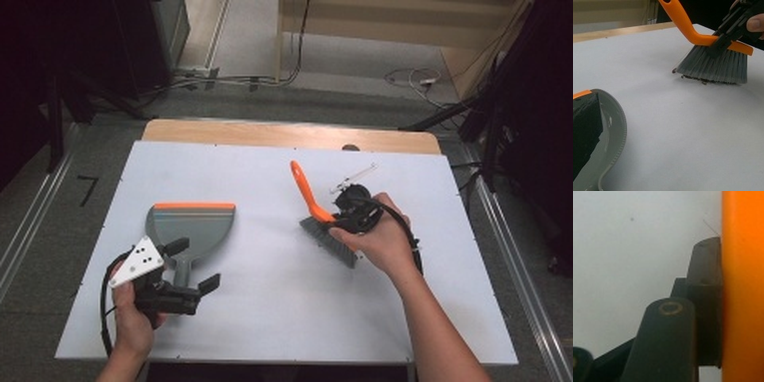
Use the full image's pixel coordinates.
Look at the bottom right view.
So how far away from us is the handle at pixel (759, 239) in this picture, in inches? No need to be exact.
3 in
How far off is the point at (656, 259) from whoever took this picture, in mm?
178 mm
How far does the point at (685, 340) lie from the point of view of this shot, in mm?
64 mm
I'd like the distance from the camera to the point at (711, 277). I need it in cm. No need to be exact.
8 cm
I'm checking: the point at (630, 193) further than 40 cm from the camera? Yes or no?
no
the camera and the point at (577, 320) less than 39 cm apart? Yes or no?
yes
